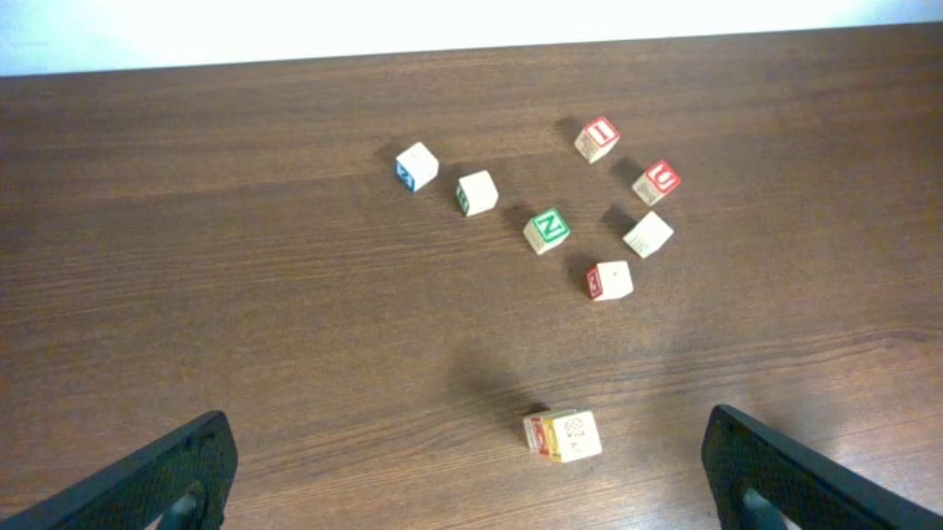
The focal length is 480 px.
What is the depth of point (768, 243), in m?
0.53
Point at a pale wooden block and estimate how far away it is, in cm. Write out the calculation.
Pixel: (597, 139)
Edges: (581, 154), (610, 125)
Size in pixels = √((610 − 581)² + (154 − 125)²) = 41 px
True size ≈ 4.2 cm
Distance = focal length × true size / size in pixels = 480 × 4.2 / 41 = 49.2 cm
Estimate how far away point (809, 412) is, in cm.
47.5
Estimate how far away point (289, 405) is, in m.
0.41
